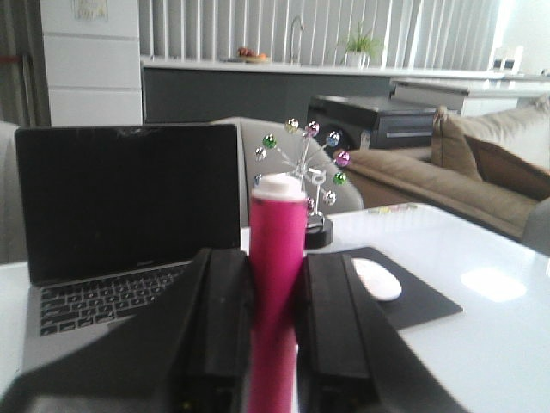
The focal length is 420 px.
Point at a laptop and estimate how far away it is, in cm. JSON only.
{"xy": [125, 201], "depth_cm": 59.7}
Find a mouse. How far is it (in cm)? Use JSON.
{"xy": [381, 283], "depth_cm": 58.8}
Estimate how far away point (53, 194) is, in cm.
55.4
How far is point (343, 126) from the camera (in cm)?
206.9
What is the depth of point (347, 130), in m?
2.039
